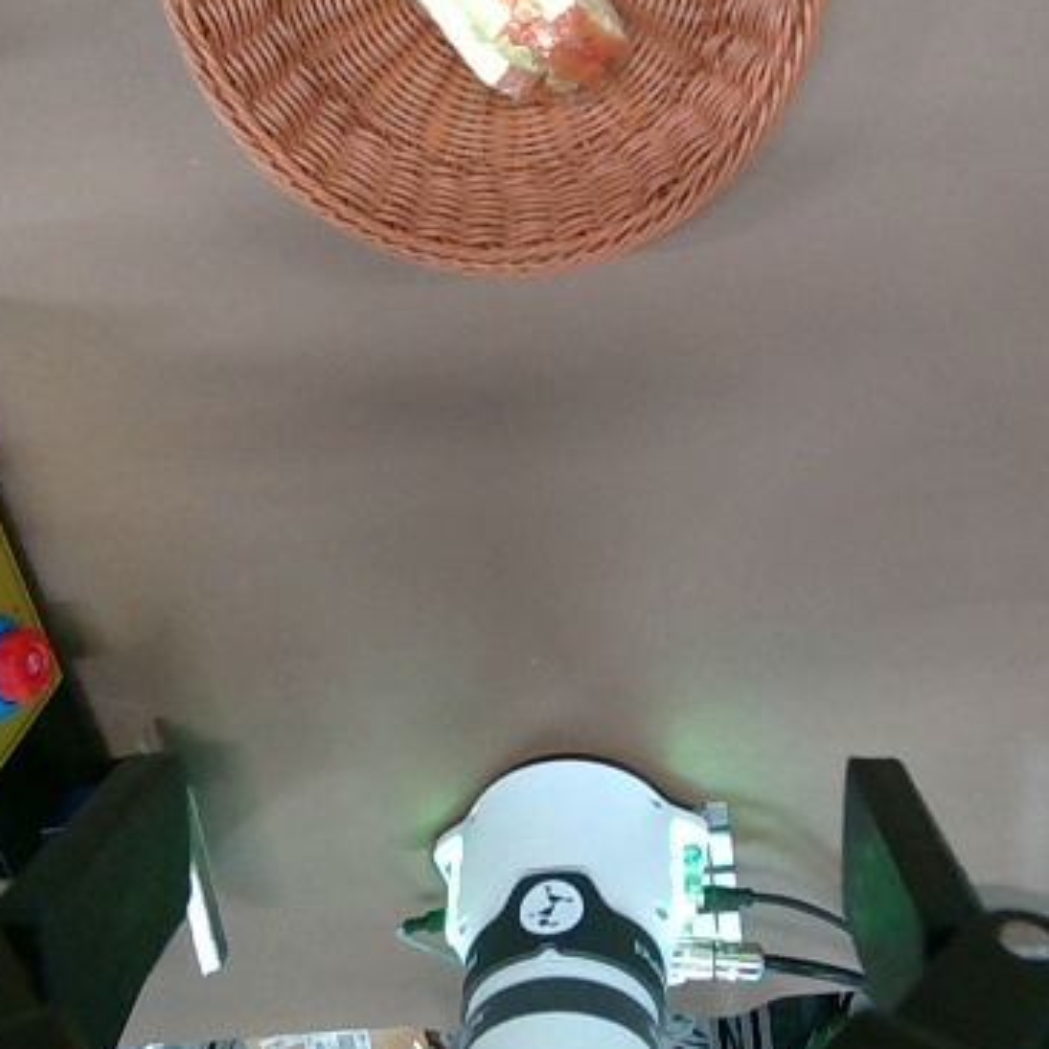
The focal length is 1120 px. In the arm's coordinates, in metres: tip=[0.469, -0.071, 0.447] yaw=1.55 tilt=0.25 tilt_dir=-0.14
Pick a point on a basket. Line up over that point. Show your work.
Basket: pixel (274, 73)
Where the gripper would land: (601, 181)
Gap right in the image ≈ -0.154 m
Gap up in the image ≈ 0.053 m
Image right, in the arm's axes = (cos(yaw), sin(yaw)) = (cos(1.55), sin(1.55)) = (0.021, 1.000)
Image up, in the arm's axes = (-sin(yaw), cos(yaw)) = (-1.000, 0.021)
Move = gap right × image right + gap up × image up = -0.154 × (0.021, 1.000) + 0.053 × (-1.000, 0.021) = (-0.056, -0.153) m
Goal = tip + move = (0.469, -0.071) + (-0.056, -0.153) = (0.413, -0.224) m
Length of the move = √((-0.056)² + (-0.153)²) = 0.163 m
Lined up already (within 0.02 m)? 0.163 ≥ 0.02, so no
